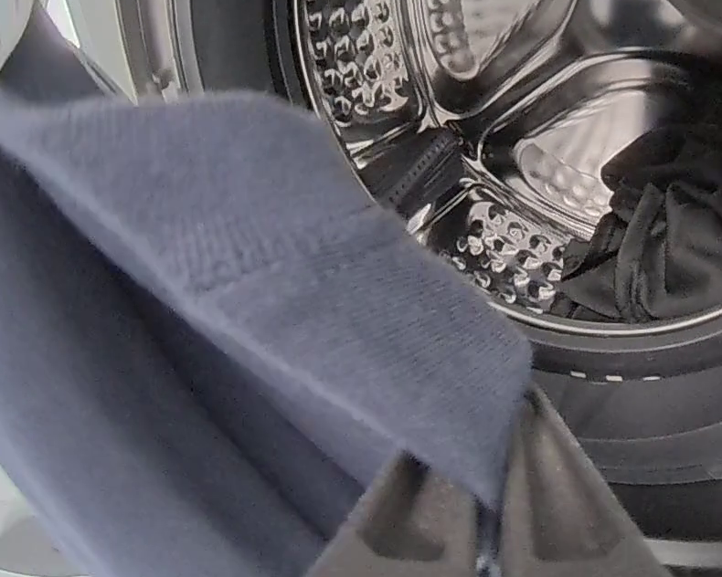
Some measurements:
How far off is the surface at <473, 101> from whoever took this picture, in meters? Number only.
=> 0.455
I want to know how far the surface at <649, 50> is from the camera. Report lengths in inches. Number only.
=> 11.5
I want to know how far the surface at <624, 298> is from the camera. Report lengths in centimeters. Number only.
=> 24.9
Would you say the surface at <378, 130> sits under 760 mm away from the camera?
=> Yes
